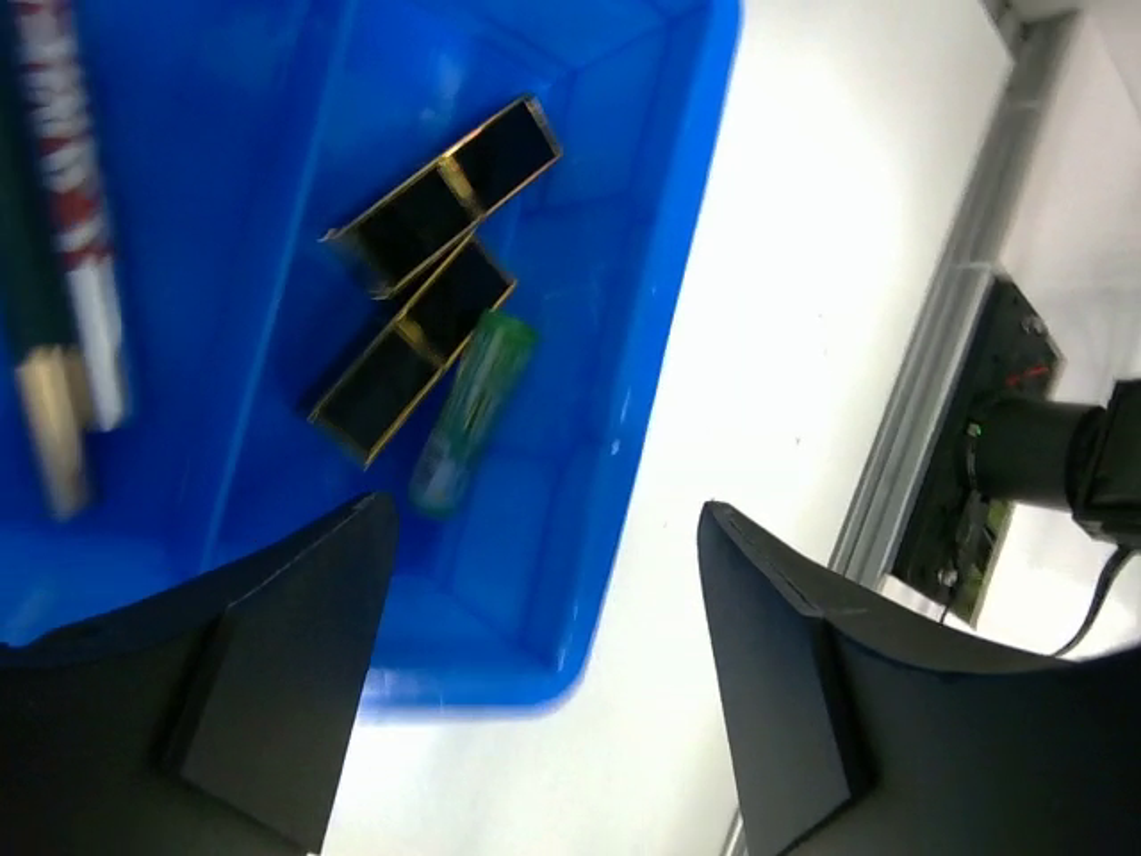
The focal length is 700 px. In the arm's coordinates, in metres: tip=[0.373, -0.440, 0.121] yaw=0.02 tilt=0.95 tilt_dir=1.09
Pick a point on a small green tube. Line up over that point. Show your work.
Small green tube: at (473, 407)
Spot straight below the gripper: (396, 465)
Offset right in the picture ≈ 0.017 m
Offset up in the picture ≈ 0.019 m
Picture right, in the arm's axes = (cos(yaw), sin(yaw)) = (cos(0.02), sin(0.02)) = (1.000, 0.020)
Picture up, in the arm's axes = (-sin(yaw), cos(yaw)) = (-0.020, 1.000)
Move = offset right · picture right + offset up · picture up = 0.017 · (1.000, 0.020) + 0.019 · (-0.020, 1.000) = (0.017, 0.019) m
New position = tip + move = (0.373, -0.440) + (0.017, 0.019) = (0.390, -0.421) m
Distance to move = √(0.017² + 0.019²) = 0.025 m
Already lined up (within 0.02 m)? 0.025 ≥ 0.02, so no
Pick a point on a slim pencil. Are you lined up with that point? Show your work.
Slim pencil: at (81, 232)
Spot straight below the gripper: (396, 465)
Offset right in the picture ≈ -0.081 m
Offset up in the picture ≈ 0.063 m
Picture right, in the arm's axes = (cos(yaw), sin(yaw)) = (cos(0.02), sin(0.02)) = (1.000, 0.020)
Picture up, in the arm's axes = (-sin(yaw), cos(yaw)) = (-0.020, 1.000)
Move = offset right · picture right + offset up · picture up = -0.081 · (1.000, 0.020) + 0.063 · (-0.020, 1.000) = (-0.082, 0.061) m
New position = tip + move = (0.373, -0.440) + (-0.082, 0.061) = (0.291, -0.379) m
Distance to move = √((-0.082)² + 0.061²) = 0.102 m
Lined up (within 0.02 m)? 0.102 ≥ 0.02, so no
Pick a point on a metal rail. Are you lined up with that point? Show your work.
Metal rail: at (947, 357)
Spot straight below the gripper: (396, 465)
Offset right in the picture ≈ 0.333 m
Offset up in the picture ≈ 0.040 m
Picture right, in the arm's axes = (cos(yaw), sin(yaw)) = (cos(0.02), sin(0.02)) = (1.000, 0.020)
Picture up, in the arm's axes = (-sin(yaw), cos(yaw)) = (-0.020, 1.000)
Move = offset right · picture right + offset up · picture up = 0.333 · (1.000, 0.020) + 0.040 · (-0.020, 1.000) = (0.332, 0.047) m
New position = tip + move = (0.373, -0.440) + (0.332, 0.047) = (0.705, -0.393) m
Distance to move = √(0.332² + 0.047²) = 0.335 m
Lined up (within 0.02 m)? 0.335 ≥ 0.02, so no
